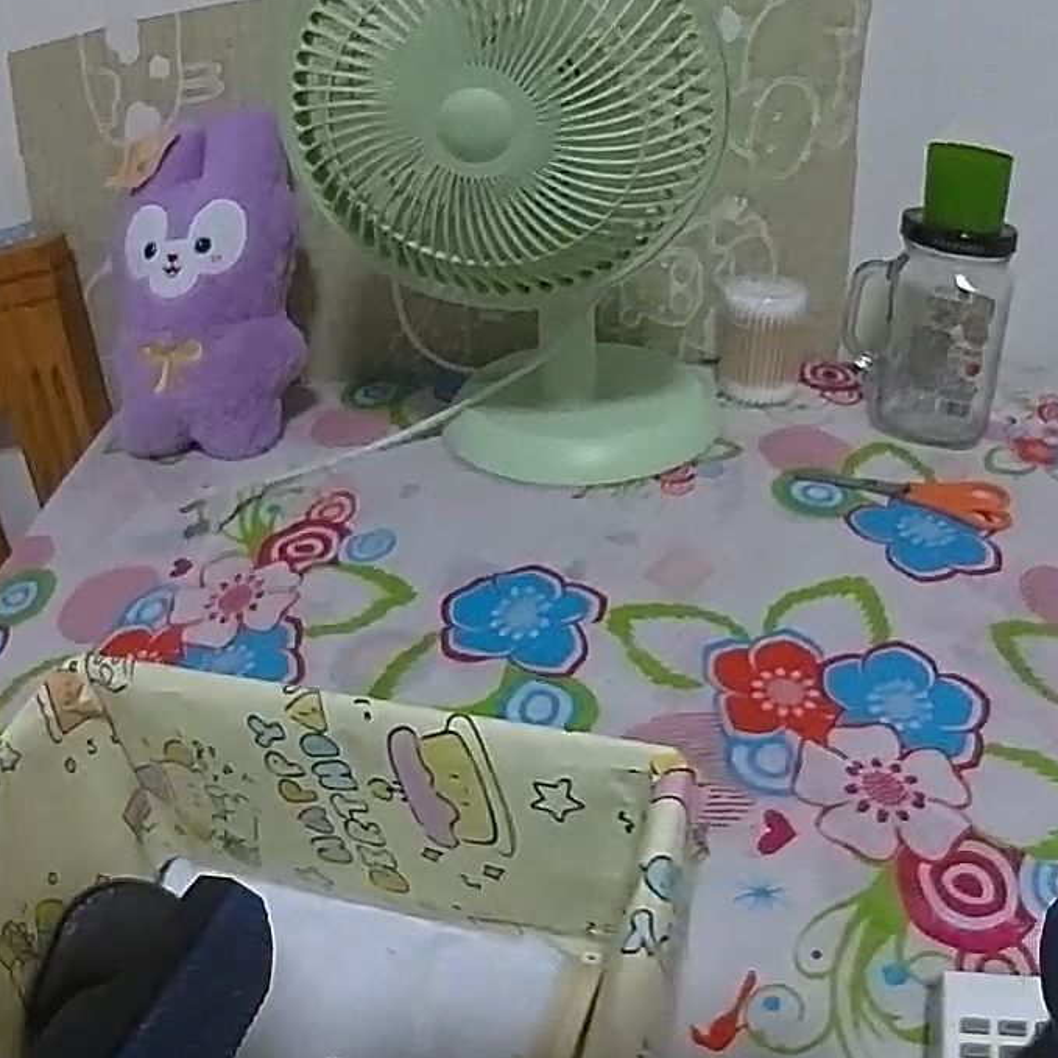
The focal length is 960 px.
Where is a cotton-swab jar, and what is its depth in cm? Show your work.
Location: (765, 337)
Opposite edges: (761, 404), (764, 278)
Apparent size = sqrt((764 - 761)^2 + (404 - 278)^2) = 126 px
Real size: about 8.4 cm
Distance from the camera = focal length * real size / apparent size = 960 * 8.4 / 126 = 64.0 cm
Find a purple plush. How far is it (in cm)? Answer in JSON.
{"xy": [201, 290], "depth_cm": 50.9}
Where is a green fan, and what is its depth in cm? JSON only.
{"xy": [504, 175], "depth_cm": 39.0}
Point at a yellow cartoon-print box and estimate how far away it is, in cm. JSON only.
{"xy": [380, 767], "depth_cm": 25.2}
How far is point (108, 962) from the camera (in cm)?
23.5
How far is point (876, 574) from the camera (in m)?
0.467
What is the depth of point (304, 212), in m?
0.583
